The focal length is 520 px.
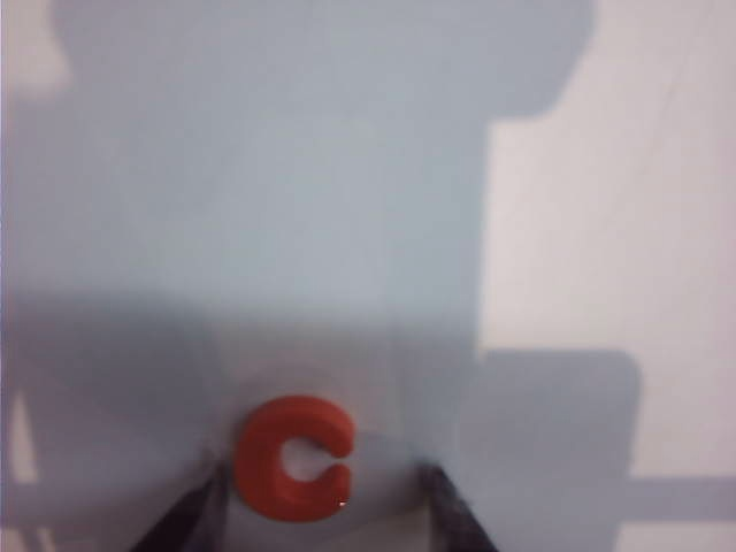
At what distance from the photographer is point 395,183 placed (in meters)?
0.090

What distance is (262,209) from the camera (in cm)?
9.0

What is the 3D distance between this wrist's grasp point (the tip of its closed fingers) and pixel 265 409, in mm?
17

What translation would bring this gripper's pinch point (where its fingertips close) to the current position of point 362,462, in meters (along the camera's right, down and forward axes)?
(0.007, 0.000, 0.007)

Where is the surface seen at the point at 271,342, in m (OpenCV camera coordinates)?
(-0.019, 0.012, 0.096)

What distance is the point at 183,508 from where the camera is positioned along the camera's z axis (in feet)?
0.269

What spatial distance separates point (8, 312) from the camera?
0.094m

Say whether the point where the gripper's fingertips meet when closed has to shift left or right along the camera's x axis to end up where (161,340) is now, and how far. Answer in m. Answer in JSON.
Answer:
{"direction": "left", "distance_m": 0.030}

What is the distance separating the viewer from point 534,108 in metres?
0.087

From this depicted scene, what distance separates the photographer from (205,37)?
3.28 inches

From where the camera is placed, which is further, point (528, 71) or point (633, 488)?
point (633, 488)

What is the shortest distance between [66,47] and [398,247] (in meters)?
0.062

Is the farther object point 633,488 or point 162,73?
point 633,488

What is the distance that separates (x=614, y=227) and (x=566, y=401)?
3.4 cm

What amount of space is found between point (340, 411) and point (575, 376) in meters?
0.045

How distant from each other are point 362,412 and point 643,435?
55 mm

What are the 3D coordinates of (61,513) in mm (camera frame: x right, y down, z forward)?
(-62, 48, 104)

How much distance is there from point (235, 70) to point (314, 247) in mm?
31

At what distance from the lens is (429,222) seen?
92 millimetres

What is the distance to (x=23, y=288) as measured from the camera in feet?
0.304

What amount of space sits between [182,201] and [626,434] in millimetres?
94

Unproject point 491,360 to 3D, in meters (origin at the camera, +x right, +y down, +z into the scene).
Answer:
(0.022, 0.016, 0.098)

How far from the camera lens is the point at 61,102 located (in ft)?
0.279
